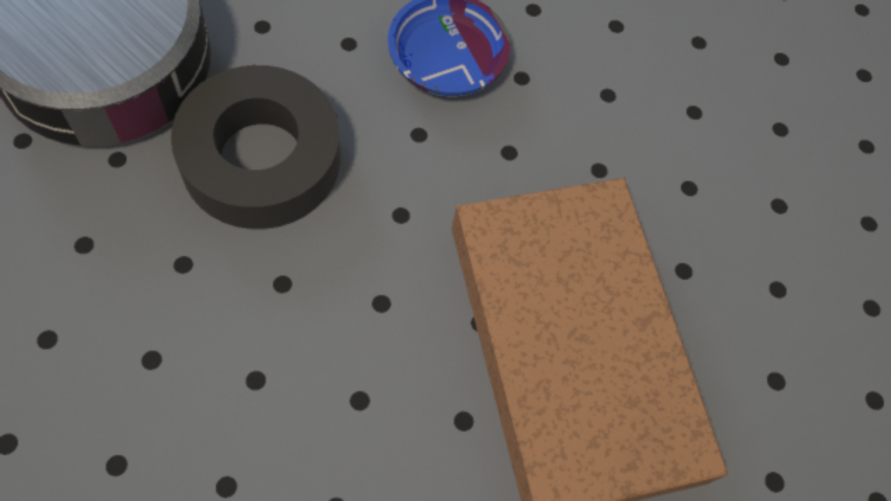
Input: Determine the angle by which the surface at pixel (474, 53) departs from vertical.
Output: 90 degrees.
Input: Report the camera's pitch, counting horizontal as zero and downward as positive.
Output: 65 degrees.
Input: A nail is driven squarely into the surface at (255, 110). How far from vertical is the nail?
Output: 90 degrees.
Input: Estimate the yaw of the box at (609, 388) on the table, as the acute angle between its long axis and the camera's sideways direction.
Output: 77 degrees.
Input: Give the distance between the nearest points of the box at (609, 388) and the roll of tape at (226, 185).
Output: 50 mm.
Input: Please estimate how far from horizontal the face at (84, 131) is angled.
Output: 90 degrees.
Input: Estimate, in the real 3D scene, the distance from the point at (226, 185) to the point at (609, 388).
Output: 156 mm.
